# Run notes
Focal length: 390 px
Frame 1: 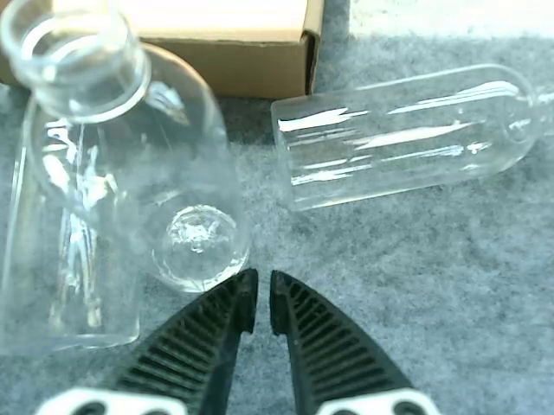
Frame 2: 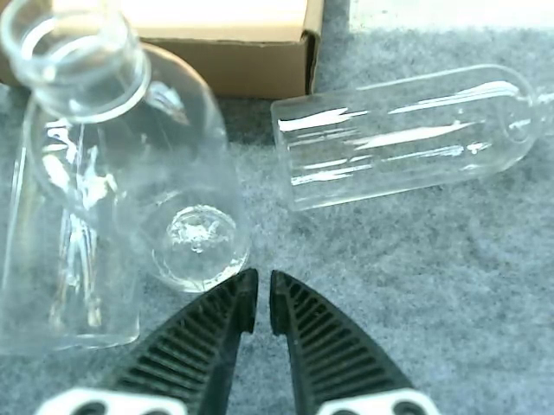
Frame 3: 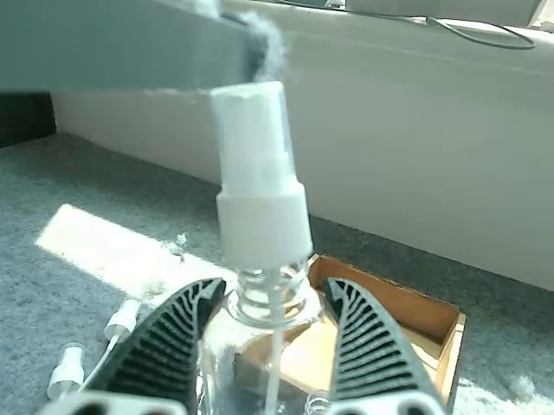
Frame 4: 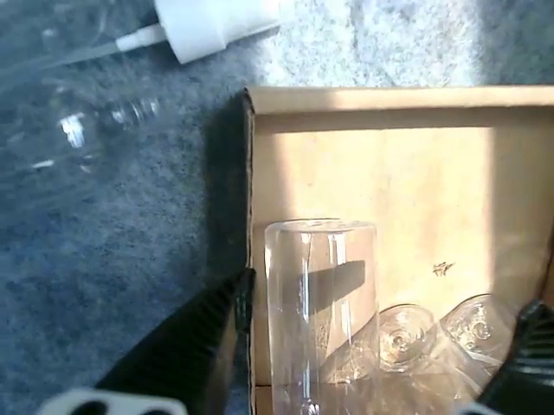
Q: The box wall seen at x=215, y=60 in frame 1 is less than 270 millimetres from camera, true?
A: yep
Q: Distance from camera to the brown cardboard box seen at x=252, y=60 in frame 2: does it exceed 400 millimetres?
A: nope
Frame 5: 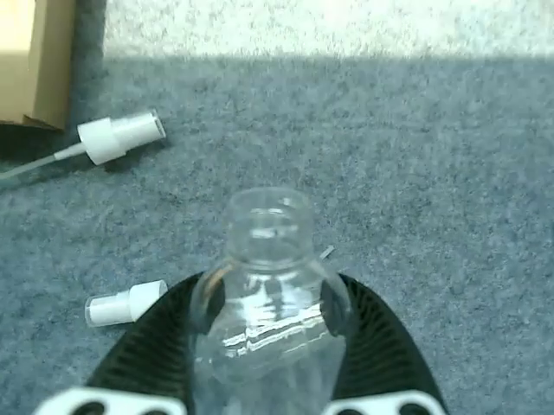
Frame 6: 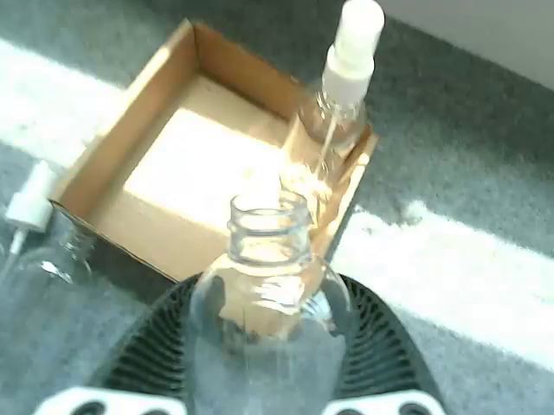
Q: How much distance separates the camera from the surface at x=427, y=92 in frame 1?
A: 178 millimetres
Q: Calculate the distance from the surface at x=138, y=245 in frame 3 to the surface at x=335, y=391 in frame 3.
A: 426 millimetres
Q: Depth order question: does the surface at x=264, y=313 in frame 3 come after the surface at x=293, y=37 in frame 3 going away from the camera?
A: nope
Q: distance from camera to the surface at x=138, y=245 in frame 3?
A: 466 millimetres
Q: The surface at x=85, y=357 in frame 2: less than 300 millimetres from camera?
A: yep
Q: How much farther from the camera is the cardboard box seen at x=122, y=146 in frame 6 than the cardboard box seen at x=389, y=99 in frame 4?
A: 139 millimetres
